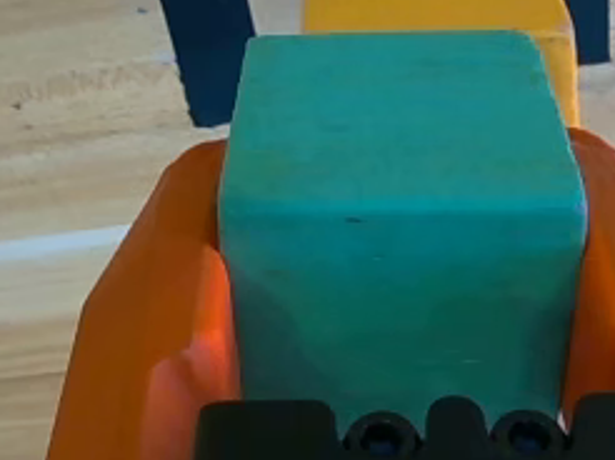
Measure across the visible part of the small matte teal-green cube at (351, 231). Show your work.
Real span ≈ 3.9 cm
Edge pixels: (221, 235), (586, 224)
Apparent span = sqrt((586 - 221)^2 + (235 - 224)^2) = 365 px
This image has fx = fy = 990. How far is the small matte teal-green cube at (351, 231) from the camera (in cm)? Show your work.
Distance = focal length * real span / apparent span = 990 * 3.9 / 365 = 10.6 cm
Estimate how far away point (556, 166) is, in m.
0.109
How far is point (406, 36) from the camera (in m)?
0.129
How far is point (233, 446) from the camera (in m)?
0.075
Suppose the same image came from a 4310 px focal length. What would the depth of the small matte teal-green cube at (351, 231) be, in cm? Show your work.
Distance = focal length * real span / apparent span = 4310 * 3.9 / 365 = 46.1 cm
